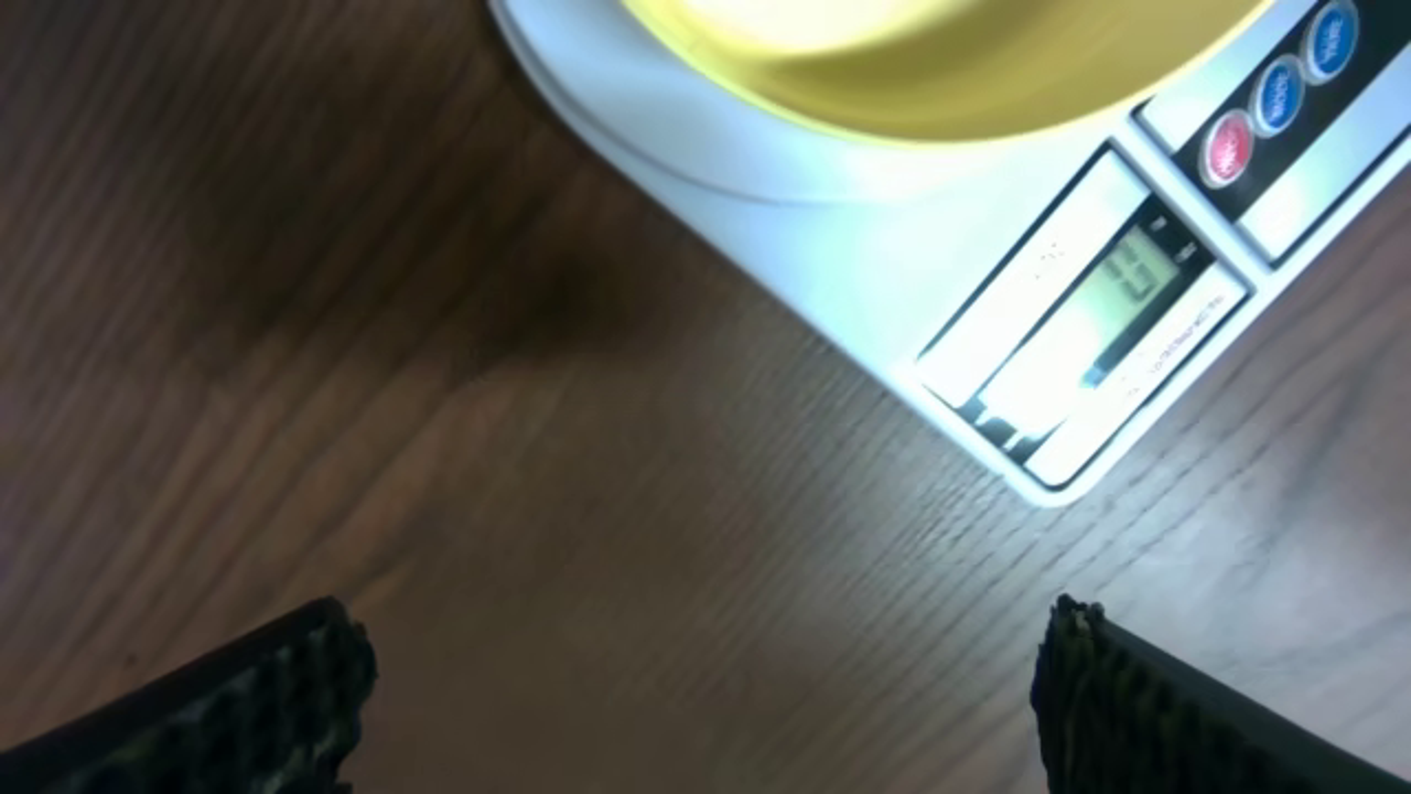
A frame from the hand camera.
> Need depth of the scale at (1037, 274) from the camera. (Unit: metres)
Approx. 0.166 metres
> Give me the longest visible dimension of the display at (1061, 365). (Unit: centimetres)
Approx. 5.3 centimetres
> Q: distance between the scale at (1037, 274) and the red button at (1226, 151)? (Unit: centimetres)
Approx. 5.0 centimetres
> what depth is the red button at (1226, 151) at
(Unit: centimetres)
Approx. 16.1 centimetres
